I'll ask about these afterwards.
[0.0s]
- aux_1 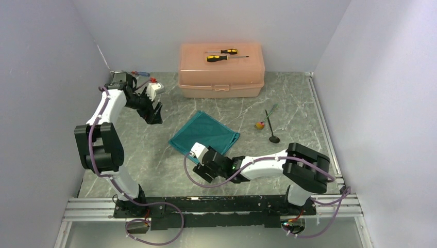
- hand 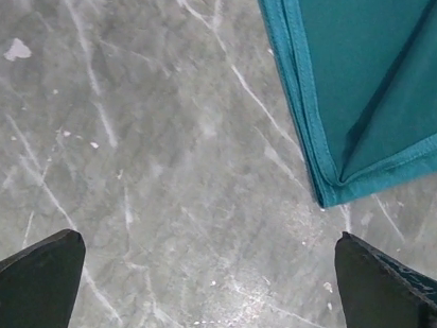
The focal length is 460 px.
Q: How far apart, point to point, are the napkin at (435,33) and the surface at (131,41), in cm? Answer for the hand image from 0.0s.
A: 17.3
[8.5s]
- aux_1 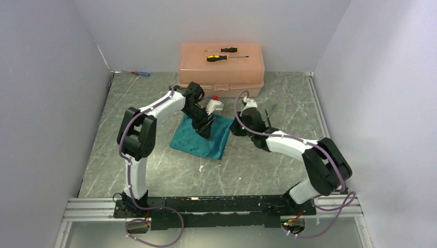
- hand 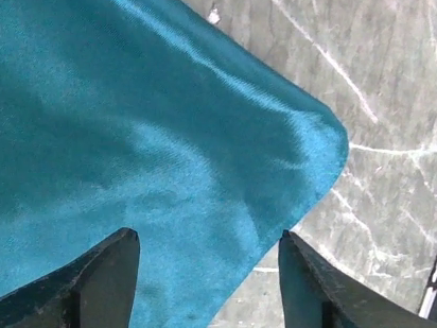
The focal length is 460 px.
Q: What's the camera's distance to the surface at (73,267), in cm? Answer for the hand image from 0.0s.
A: 14.0
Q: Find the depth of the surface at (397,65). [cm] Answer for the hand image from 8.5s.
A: 26.8
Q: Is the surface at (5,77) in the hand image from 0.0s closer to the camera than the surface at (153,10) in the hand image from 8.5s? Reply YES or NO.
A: NO
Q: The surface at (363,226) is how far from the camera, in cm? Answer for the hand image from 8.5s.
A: 28.5
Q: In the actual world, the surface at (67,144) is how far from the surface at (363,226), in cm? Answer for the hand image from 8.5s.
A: 18.7
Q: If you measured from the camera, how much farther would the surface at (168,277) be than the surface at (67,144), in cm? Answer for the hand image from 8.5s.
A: 3.4
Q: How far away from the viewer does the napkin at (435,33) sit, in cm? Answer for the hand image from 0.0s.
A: 26.4
